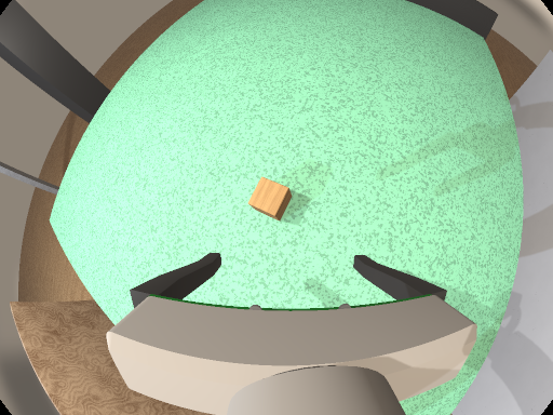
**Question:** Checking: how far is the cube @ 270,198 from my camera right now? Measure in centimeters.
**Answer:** Approx. 23.0cm

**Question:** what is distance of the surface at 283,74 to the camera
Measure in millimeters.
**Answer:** Approx. 319mm

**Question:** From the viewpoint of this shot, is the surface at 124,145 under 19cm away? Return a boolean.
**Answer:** False

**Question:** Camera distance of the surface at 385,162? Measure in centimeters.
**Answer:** Approx. 25.2cm

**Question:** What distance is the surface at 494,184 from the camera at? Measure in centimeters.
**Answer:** Approx. 20.9cm

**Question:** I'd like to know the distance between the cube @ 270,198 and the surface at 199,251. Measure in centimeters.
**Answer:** Approx. 12.6cm

